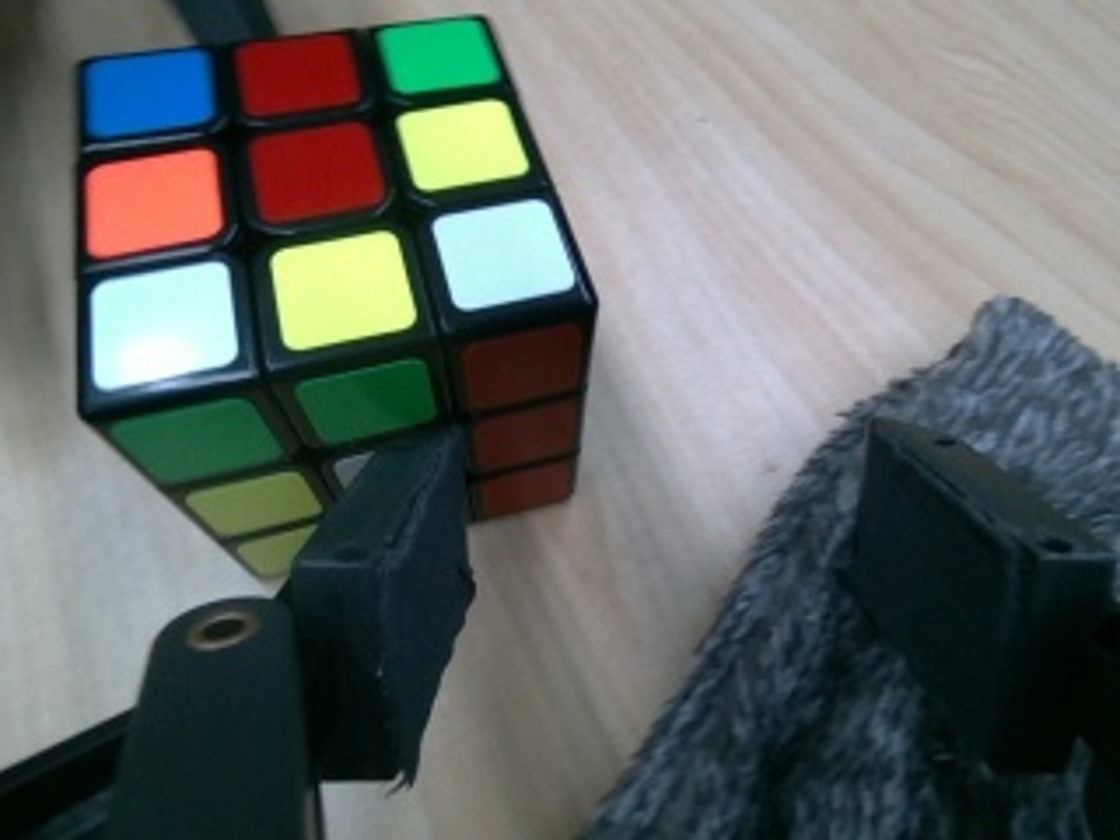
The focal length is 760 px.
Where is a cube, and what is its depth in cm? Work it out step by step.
Pixel: (337, 299)
Edges: (80, 328), (584, 271)
Size in the image = √((584 - 80)² + (328 - 271)²) = 507 px
True size ≈ 4.8 cm
Distance from the camera = focal length × true size / size in the image = 760 × 4.8 / 507 = 7.2 cm
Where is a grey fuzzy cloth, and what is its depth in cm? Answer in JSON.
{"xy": [792, 750], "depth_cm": 10.0}
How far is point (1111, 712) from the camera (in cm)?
6.2
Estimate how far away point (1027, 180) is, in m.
0.186
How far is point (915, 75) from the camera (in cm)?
20.2
